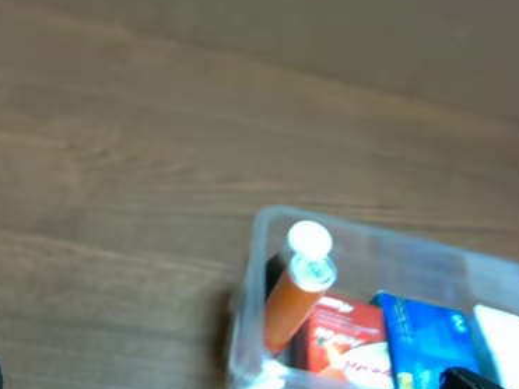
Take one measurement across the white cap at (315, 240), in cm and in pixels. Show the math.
Actual size ~ 3.0 cm
Opposite edges: (288, 232), (331, 246)
Size in the image = sqrt((331 - 288)**2 + (246 - 232)**2) = 45 px
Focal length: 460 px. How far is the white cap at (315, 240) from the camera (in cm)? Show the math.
Depth = focal length * actual size / size in the image = 460 * 3.0 / 45 = 30.7 cm
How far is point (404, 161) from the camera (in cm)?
59.3
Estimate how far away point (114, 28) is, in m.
0.619
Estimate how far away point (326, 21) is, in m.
0.613
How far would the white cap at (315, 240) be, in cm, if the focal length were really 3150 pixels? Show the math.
Depth = focal length * actual size / size in the image = 3150 * 3.0 / 45 = 210.0 cm
